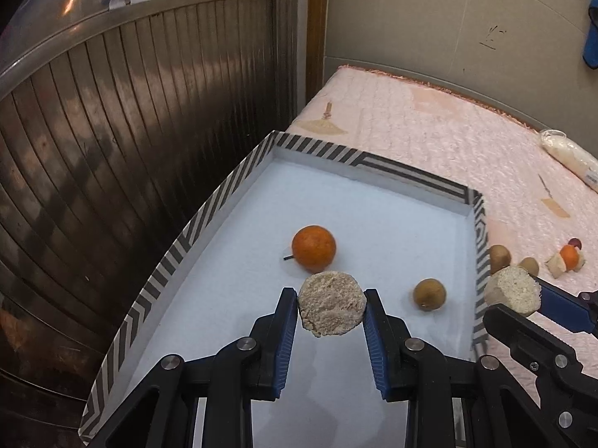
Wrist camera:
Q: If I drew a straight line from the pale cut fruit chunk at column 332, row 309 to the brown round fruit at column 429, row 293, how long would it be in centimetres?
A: Approximately 9.5 cm.
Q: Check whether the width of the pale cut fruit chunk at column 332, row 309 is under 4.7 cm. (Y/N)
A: Y.
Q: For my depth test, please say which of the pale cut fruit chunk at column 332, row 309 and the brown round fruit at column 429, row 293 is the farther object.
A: The brown round fruit.
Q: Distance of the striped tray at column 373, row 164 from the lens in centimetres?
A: Approximately 24.0 cm.
